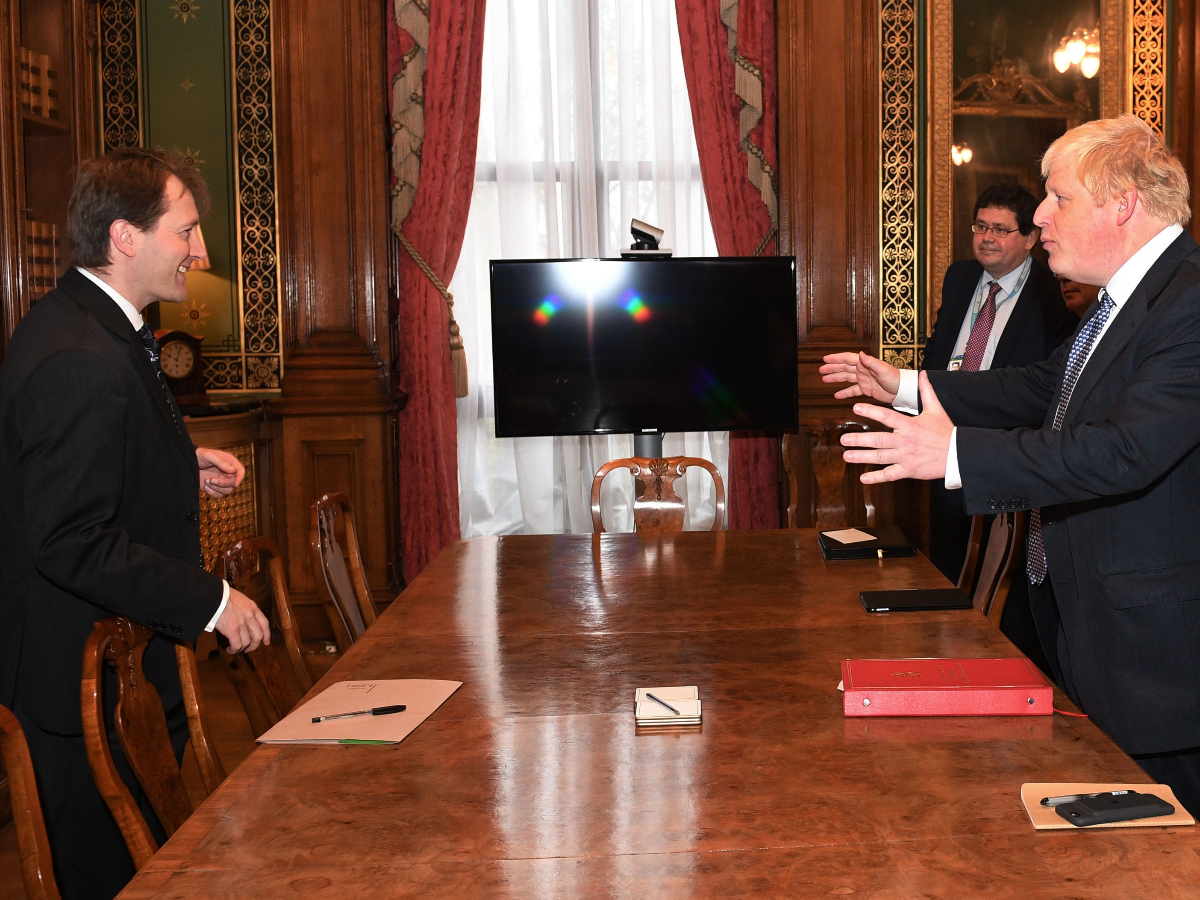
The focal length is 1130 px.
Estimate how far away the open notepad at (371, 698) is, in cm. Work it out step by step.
Opposite edges: (257, 738), (461, 684)
Real span across the view ≈ 33.2 cm
Span in the image = sqrt((461 - 257)^2 + (738 - 684)^2) = 211 px
Depth = focal length * real span / span in the image = 1130 * 33.2 / 211 = 177.8 cm
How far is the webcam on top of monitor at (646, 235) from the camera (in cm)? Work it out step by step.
Opposite edges: (620, 251), (672, 251)
Real span across the view ≈ 20.7 cm
Span in the image = 672 - 620 = 52 px
Depth = focal length * real span / span in the image = 1130 * 20.7 / 52 = 449.8 cm
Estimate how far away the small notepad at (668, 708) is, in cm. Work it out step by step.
Opposite edges: (635, 707), (700, 705)
Real span across the view ≈ 9.9 cm
Span in the image = sqrt((700 - 635)^2 + (707 - 705)^2) = 65 px
Depth = focal length * real span / span in the image = 1130 * 9.9 / 65 = 172.1 cm
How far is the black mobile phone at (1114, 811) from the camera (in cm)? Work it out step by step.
Opposite edges: (1058, 815), (1166, 800)
Real span across the view ≈ 13.0 cm
Span in the image = sqrt((1166 - 1058)^2 + (815 - 800)^2) = 109 px
Depth = focal length * real span / span in the image = 1130 * 13.0 / 109 = 134.8 cm
